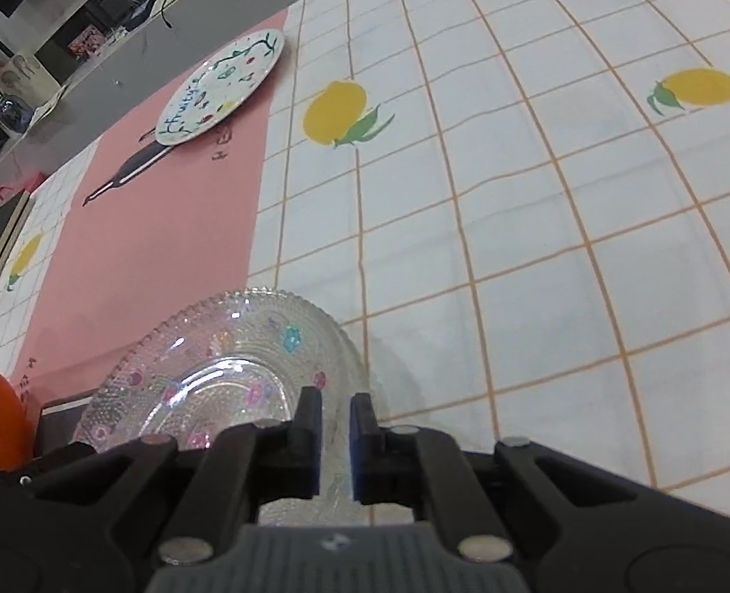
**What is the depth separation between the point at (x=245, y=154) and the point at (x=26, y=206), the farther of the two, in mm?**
about 267 mm

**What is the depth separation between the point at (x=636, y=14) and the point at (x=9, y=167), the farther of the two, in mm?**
about 1575 mm

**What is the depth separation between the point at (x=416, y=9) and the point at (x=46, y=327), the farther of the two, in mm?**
about 56 mm

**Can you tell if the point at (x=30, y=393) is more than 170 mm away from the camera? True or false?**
true

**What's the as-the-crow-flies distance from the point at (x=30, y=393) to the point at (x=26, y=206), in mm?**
about 398 mm

